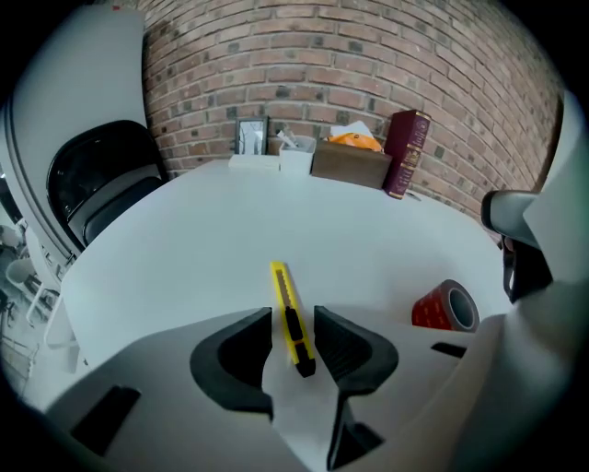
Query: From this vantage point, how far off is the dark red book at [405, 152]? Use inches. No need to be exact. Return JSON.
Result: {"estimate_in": 10}
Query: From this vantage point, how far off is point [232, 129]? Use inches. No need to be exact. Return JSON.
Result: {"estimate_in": 16}
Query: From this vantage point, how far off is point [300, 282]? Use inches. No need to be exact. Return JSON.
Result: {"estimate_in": 5}
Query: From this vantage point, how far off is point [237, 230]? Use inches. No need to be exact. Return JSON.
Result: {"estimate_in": 7}
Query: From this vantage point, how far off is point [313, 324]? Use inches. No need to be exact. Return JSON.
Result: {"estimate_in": 4}
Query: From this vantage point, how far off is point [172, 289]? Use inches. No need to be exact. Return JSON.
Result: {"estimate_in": 5}
